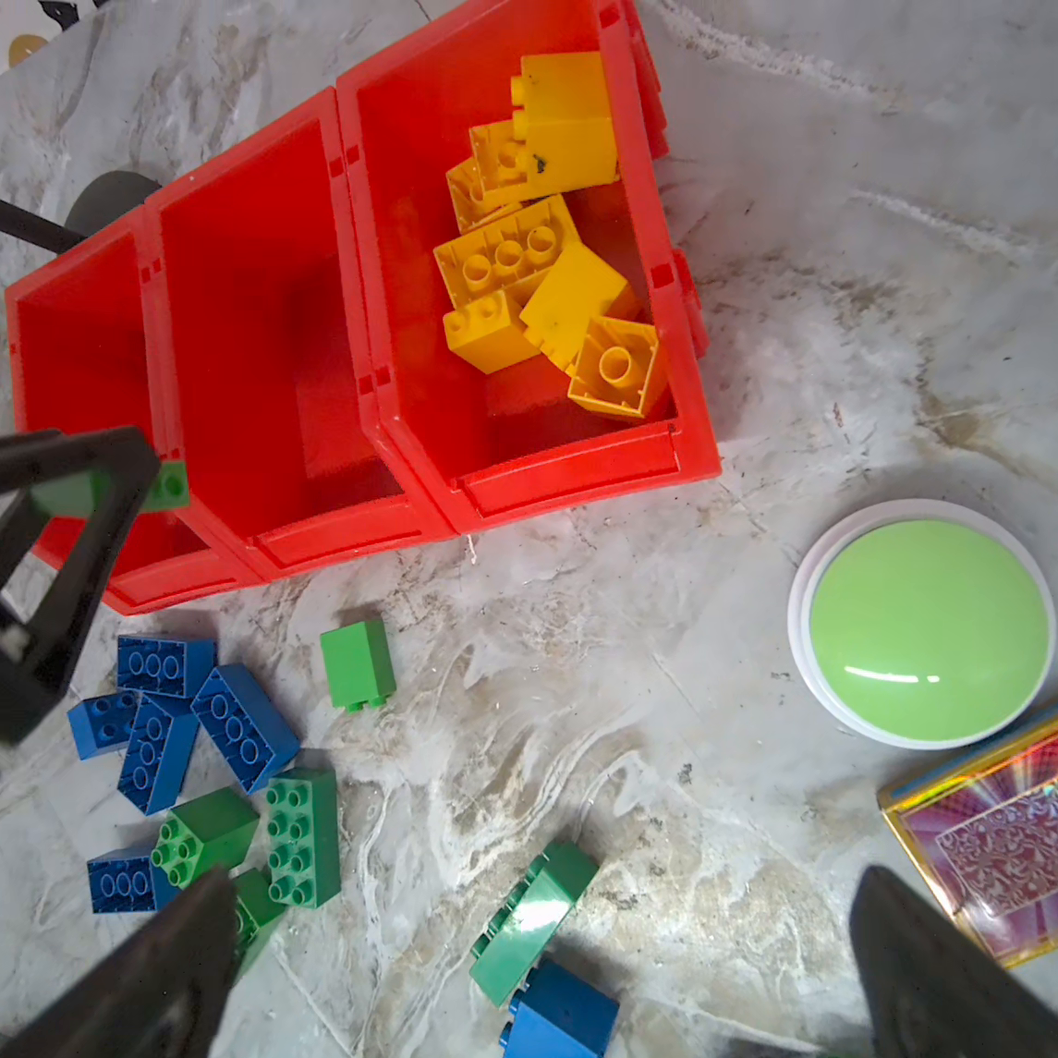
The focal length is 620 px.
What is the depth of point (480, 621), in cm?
31.7
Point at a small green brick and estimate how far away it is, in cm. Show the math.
Location: (358, 660)
Endpoints: (350, 625), (366, 704)
Size in the image = sqrt((366 - 350)^2 + (704 - 625)^2) = 81 px
Physical size ≈ 4.0 cm
Depth = focal length * physical size / size in the image = 620 * 4.0 / 81 = 30.6 cm
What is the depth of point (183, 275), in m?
0.306
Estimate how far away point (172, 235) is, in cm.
30.4
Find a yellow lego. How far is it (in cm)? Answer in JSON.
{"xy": [586, 290], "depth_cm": 25.9}
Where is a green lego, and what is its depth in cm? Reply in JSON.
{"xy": [542, 898], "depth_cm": 26.7}
